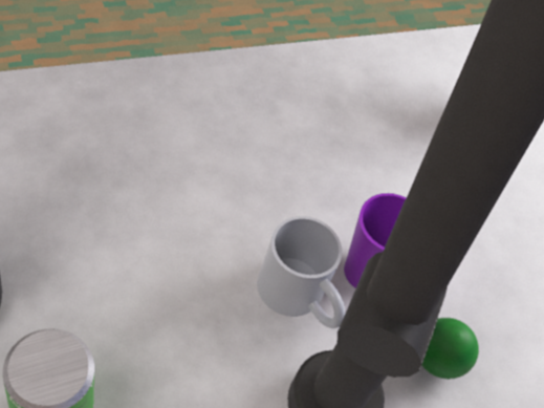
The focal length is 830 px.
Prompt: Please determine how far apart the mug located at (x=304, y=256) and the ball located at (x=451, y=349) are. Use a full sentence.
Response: As the crow flies, the mug located at (x=304, y=256) to the ball located at (x=451, y=349) is 16.6 centimetres.

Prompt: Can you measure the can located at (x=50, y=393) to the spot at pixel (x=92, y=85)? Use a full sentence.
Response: Going straight from the can located at (x=50, y=393) to the spot at pixel (x=92, y=85) covers 42.6 centimetres.

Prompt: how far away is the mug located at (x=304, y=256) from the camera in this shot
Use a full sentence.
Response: The mug located at (x=304, y=256) appears at a camera distance of 82.1 centimetres.

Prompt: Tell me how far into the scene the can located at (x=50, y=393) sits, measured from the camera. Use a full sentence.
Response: The image puts the can located at (x=50, y=393) at a depth of 58.6 centimetres.

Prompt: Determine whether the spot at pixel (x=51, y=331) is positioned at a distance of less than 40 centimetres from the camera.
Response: No

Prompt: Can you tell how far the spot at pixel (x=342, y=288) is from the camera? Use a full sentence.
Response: Seen from the camera, the spot at pixel (x=342, y=288) lies at a depth of 82.5 centimetres.

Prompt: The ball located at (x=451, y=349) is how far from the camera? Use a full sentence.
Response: The ball located at (x=451, y=349) lies at roughly 74.9 centimetres from the camera.

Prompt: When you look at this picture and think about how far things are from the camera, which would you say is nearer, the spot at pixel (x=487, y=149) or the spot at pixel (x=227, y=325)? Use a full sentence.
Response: Between the spot at pixel (x=487, y=149) and the spot at pixel (x=227, y=325), the one closer to the camera is the spot at pixel (x=487, y=149).

